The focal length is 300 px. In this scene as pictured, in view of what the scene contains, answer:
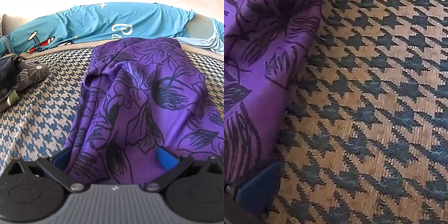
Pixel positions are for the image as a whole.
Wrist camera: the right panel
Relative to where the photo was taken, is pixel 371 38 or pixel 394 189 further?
pixel 371 38

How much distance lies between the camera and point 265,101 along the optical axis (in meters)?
0.180

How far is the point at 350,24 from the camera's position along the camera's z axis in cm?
23.8

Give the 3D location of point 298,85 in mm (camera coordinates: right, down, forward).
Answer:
(-27, -19, 215)

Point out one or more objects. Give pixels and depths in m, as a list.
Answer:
- garment (246, 10): 0.207 m

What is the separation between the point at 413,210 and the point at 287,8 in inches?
6.64

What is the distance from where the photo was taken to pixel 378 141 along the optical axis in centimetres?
17.5

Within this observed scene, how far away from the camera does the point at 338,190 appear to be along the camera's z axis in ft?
0.541

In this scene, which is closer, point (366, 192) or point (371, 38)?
point (366, 192)

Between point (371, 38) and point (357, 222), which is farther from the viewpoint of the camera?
point (371, 38)

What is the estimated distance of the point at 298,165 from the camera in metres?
0.180

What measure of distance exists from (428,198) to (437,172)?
16 mm

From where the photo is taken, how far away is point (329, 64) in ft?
0.723

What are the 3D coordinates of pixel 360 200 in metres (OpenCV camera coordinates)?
(0.013, 0.049, 0.159)

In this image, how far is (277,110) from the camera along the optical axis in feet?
0.595

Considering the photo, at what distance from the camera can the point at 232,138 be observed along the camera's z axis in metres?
0.172

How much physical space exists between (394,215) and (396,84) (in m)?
0.086

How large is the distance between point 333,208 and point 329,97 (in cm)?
7.7
